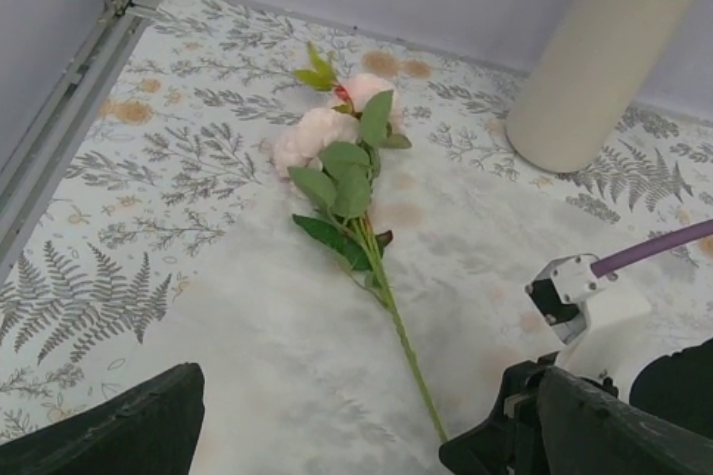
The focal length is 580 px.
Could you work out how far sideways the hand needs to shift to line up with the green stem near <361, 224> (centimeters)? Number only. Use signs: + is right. -1.1
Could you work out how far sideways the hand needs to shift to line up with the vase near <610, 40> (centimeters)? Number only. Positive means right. +18.7
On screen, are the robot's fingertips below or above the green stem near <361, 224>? below
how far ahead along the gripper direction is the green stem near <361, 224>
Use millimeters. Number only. 267
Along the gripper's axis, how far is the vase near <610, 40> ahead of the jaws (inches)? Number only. 14.7
